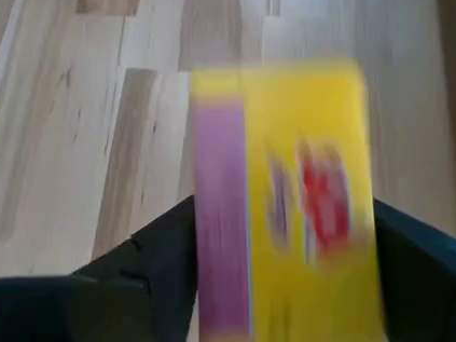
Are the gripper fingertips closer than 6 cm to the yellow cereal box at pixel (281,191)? Yes
